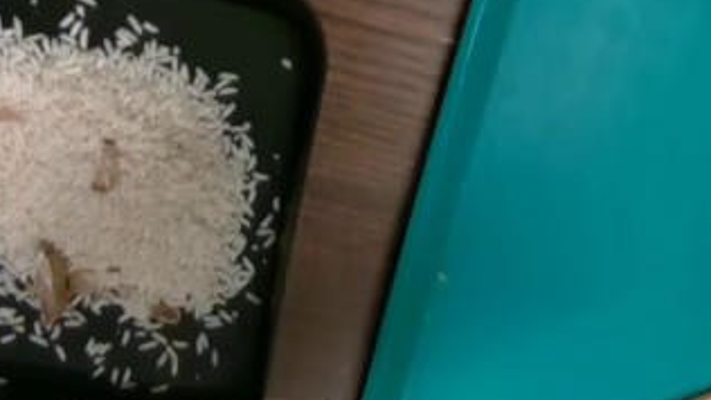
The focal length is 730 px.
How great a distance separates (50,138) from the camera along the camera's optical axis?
0.920 feet

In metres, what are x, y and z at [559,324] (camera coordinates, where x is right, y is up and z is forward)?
(0.083, -0.051, 0.289)

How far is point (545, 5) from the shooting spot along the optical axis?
0.270m

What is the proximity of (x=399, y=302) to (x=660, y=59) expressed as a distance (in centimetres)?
13.8

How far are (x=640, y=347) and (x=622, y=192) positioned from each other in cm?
6.8

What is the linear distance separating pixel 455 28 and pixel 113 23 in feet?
0.386

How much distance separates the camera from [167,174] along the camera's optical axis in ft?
0.924

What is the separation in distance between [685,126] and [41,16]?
234mm

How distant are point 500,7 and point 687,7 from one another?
7.3 cm

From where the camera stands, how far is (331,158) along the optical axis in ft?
0.932

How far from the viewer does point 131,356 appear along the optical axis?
0.296 m

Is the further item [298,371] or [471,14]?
[298,371]

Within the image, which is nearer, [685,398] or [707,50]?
[707,50]

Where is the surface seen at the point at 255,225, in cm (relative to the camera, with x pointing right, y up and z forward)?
(-3.6, -1.0, 28.6)

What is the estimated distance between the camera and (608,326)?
288 millimetres

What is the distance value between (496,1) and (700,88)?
0.088 meters

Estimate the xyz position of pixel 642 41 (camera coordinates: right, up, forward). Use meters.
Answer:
(0.109, 0.061, 0.270)

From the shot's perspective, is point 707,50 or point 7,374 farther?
point 7,374

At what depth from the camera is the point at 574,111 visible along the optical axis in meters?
0.276

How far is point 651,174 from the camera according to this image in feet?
0.910

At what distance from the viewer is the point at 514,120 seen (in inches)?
10.91
